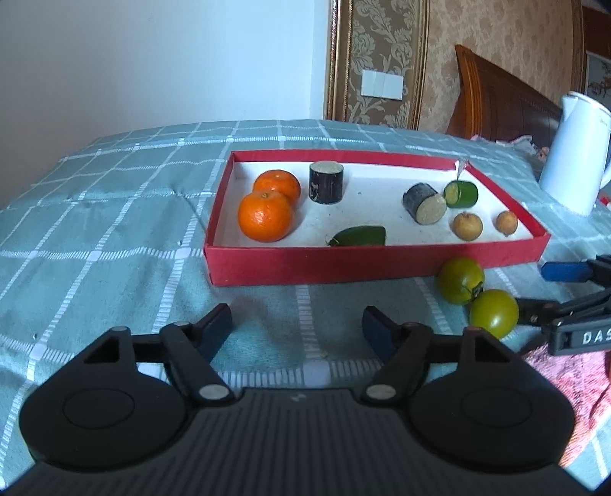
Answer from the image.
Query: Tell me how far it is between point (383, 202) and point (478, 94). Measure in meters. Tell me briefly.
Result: distance from point (383, 202) to point (478, 94) is roughly 1.057 meters
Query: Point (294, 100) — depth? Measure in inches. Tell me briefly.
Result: In camera coordinates, point (294, 100) has a depth of 32.8 inches.
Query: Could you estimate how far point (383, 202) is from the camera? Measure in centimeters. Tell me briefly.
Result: From the lens, point (383, 202) is about 29.1 centimeters away.
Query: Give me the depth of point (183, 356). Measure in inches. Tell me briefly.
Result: The distance between the lens and point (183, 356) is 3.0 inches.
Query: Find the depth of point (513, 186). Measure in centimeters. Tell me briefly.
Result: Relative to the camera, point (513, 186) sits at a depth of 39.8 centimeters.
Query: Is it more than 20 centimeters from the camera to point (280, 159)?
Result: yes
